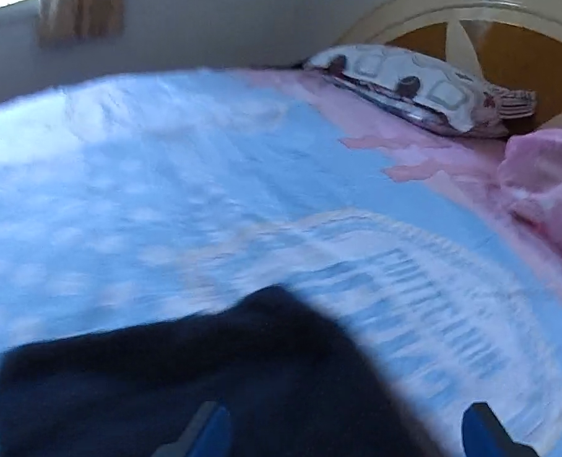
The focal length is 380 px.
Prompt: Point (318, 44) is how far from the camera, in cm?
Response: 173.8 centimeters from the camera.

Prompt: I'd like to know the distance between point (514, 380) and point (484, 303). I need it in cm.
Response: Looks like 10.1 centimeters.

Prompt: Is point (67, 454) further back in the scene than point (171, 23)? (Y/N)
Response: N.

Prompt: Distance of point (44, 435) from the lens, in cm?
Response: 18.4 centimeters.

Prompt: Give me the direct distance from point (171, 23) to point (44, 435). I need it in cm.
Response: Just about 191.1 centimeters.

Prompt: Check which of point (484, 303) and point (514, 380) is farther from the camera.
Response: It would be point (484, 303).

Prompt: Depth reading at point (171, 53), in cm?
Response: About 173.3 centimeters from the camera.

